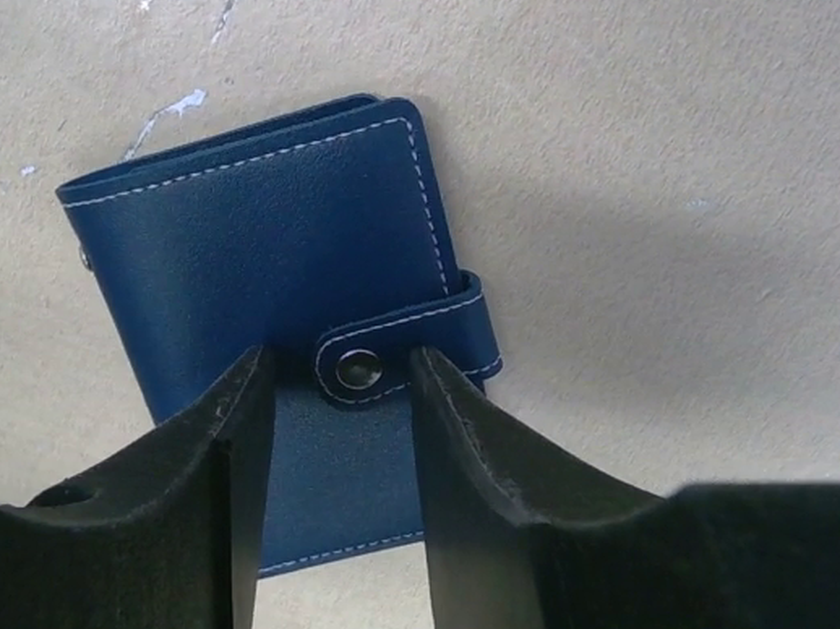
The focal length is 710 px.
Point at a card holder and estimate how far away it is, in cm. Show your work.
Location: (266, 232)
Edges: (144, 395), (475, 276)
Apparent size = √((475 - 144)² + (395 - 276)²) = 352 px
Real size ≈ 7.8 cm
Distance from the camera = focal length × real size / apparent size = 710 × 7.8 / 352 = 15.7 cm
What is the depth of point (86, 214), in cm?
14.3
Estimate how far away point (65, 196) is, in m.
0.143
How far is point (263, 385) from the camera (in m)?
0.129
